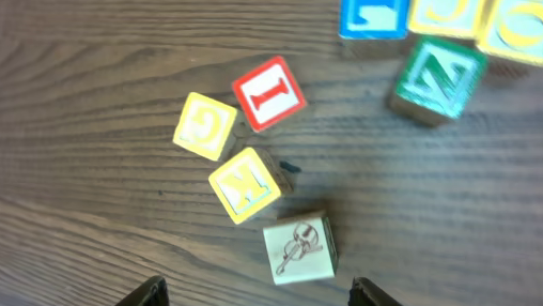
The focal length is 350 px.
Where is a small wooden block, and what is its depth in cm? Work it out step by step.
Position in the image: (298, 239)
Endpoints: (294, 217), (307, 279)
Size in the image = √((307 - 294)² + (279 - 217)²) = 63 px
True size ≈ 3.1 cm
Depth = focal length × true size / size in the image = 350 × 3.1 / 63 = 17.2 cm
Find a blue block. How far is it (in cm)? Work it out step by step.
Position in the image: (374, 2)
Endpoints: (341, 8), (408, 8)
Size in the image = 408 - 341 = 67 px
True size ≈ 3.0 cm
Depth = focal length × true size / size in the image = 350 × 3.0 / 67 = 15.7 cm
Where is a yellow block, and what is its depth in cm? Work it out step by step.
Position in the image: (208, 116)
Endpoints: (196, 152), (216, 101)
Size in the image = √((216 - 196)² + (152 - 101)²) = 55 px
True size ≈ 2.9 cm
Depth = focal length × true size / size in the image = 350 × 2.9 / 55 = 18.5 cm
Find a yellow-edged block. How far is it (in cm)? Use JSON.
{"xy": [448, 0], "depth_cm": 15.0}
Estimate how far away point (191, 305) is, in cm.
21.7
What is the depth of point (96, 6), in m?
0.24
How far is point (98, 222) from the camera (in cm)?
23.8
